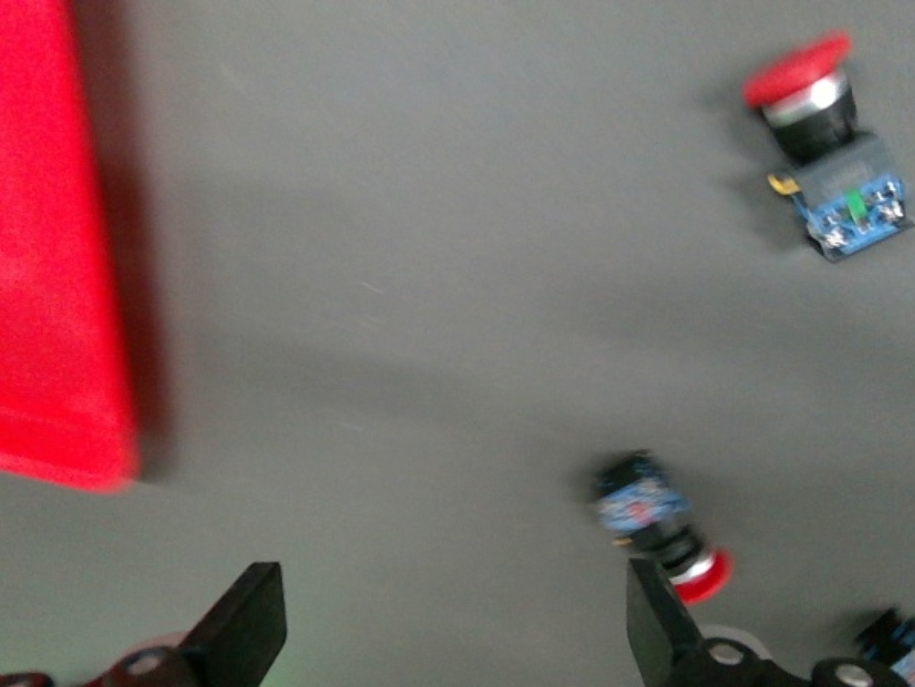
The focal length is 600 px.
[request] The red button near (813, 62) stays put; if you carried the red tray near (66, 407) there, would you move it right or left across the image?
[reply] right
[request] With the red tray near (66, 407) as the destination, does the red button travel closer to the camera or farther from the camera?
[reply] farther
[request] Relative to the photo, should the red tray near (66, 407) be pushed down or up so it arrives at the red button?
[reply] up
